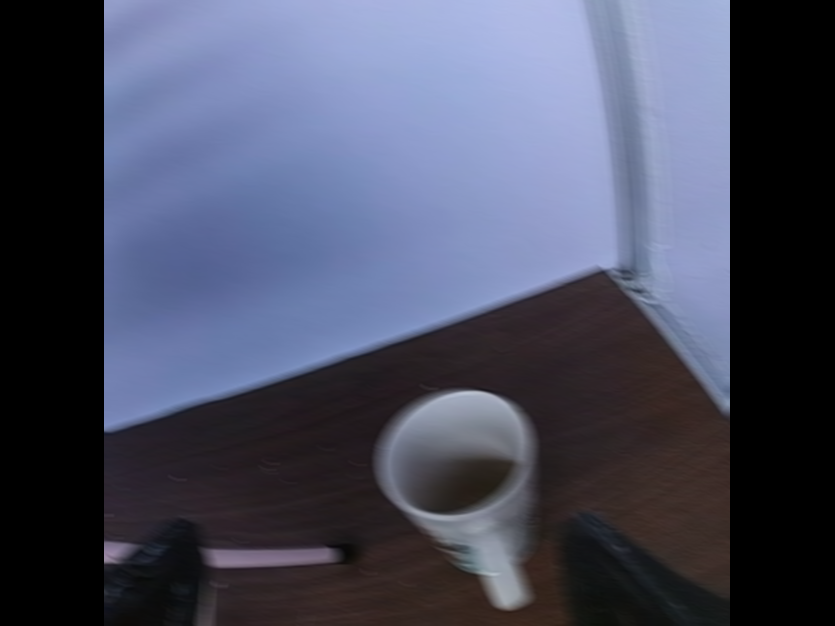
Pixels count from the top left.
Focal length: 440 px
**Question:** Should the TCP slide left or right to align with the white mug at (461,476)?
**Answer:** Hmm, right.

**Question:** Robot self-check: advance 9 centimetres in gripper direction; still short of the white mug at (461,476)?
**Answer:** yes

